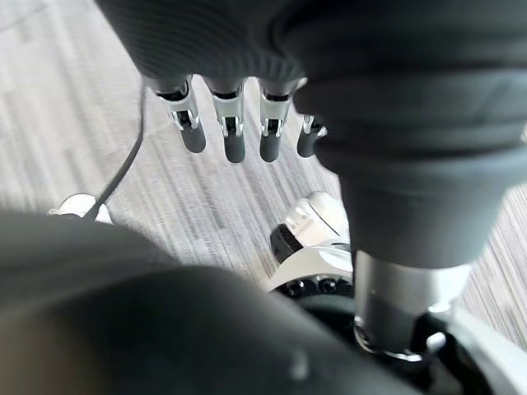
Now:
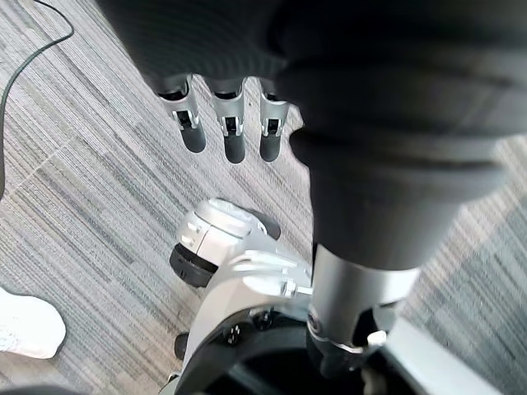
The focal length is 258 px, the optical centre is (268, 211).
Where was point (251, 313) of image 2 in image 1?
moved
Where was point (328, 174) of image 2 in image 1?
on the gripper
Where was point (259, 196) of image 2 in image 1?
hidden
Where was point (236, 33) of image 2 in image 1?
on the gripper
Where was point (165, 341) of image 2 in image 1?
hidden
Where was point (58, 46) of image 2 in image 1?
hidden
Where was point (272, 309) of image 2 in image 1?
moved
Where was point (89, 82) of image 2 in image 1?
hidden
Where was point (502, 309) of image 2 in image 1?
out of view
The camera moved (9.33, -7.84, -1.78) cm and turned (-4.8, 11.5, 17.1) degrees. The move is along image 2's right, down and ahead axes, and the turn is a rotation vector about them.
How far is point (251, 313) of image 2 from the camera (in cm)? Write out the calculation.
Match in image 1: it moved, so can't triangulate
Depth ≈ 19.0 cm
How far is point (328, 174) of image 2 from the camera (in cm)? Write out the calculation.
Match in image 1: it moves with the camera, so can't triangulate
Depth ≈ 7.3 cm
